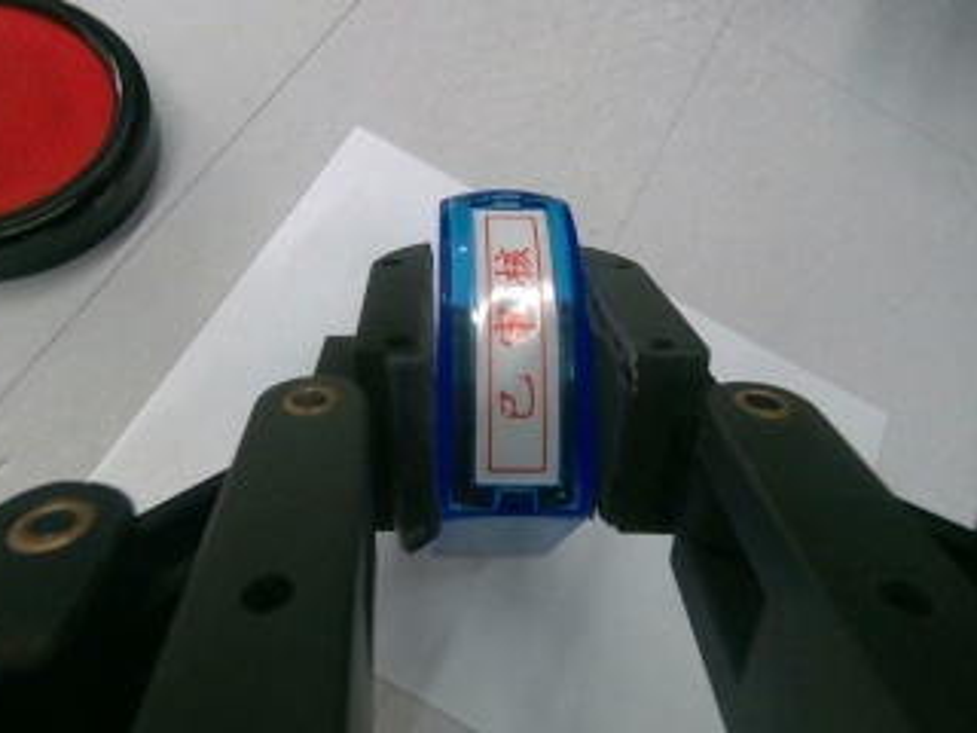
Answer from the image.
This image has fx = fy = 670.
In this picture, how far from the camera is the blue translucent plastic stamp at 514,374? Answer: approx. 8.0 cm
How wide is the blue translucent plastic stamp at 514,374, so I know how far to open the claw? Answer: approx. 2.0 cm
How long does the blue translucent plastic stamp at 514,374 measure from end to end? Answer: approx. 5.3 cm
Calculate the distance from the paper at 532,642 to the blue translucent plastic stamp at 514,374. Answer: approx. 7.1 cm
